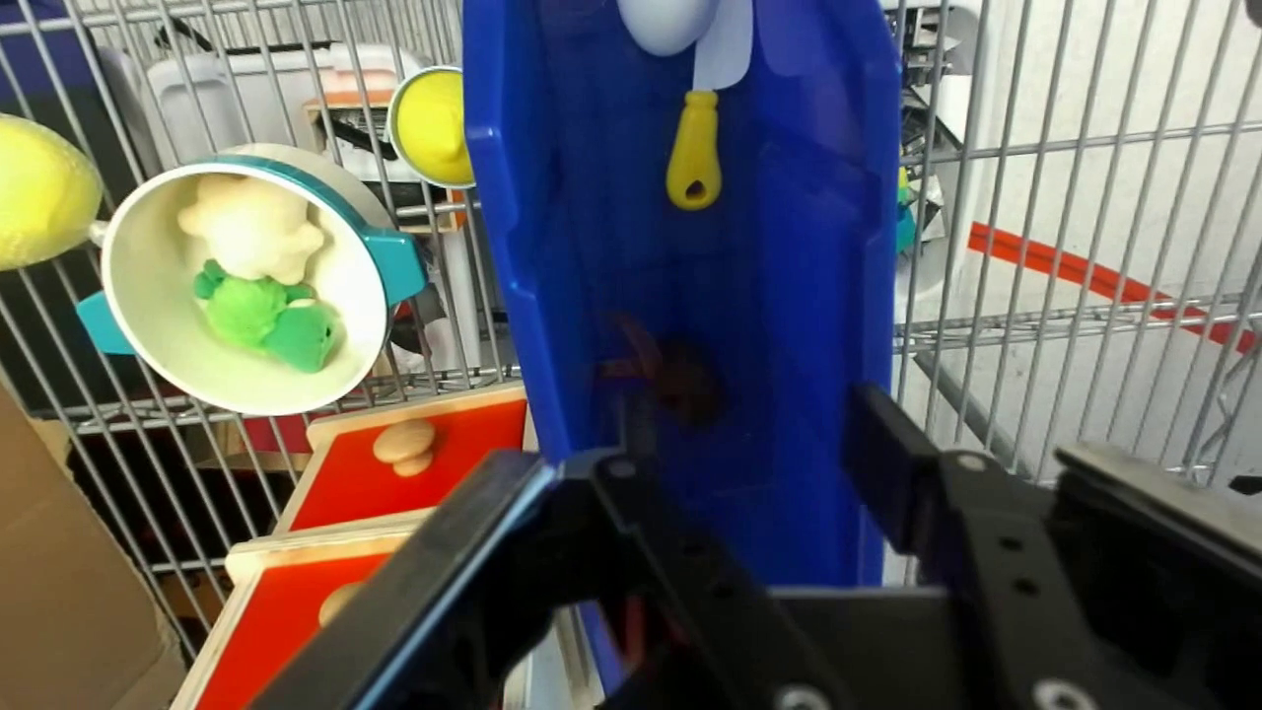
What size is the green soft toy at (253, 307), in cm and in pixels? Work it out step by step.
Physical size ≈ 7.4 cm
Edge pixels: (193, 284), (333, 339)
Apparent size = √((333 - 193)² + (339 - 284)²) = 150 px
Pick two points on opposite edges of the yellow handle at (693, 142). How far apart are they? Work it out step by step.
Physical size ≈ 5.5 cm
Edge pixels: (693, 91), (693, 209)
Apparent size = 209 - 91 = 118 px
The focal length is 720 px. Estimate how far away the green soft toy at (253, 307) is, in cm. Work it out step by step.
Distance = focal length × physical size / apparent size = 720 × 7.4 / 150 = 35.5 cm
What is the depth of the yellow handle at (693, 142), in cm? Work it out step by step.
Distance = focal length × physical size / apparent size = 720 × 5.5 / 118 = 33.6 cm
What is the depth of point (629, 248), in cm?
37.6
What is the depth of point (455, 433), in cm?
39.8
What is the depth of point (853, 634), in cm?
8.9
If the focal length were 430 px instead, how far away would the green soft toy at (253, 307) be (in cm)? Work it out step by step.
Distance = focal length × physical size / apparent size = 430 × 7.4 / 150 = 21.2 cm
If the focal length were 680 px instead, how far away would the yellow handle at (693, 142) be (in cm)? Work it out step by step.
Distance = focal length × physical size / apparent size = 680 × 5.5 / 118 = 31.7 cm
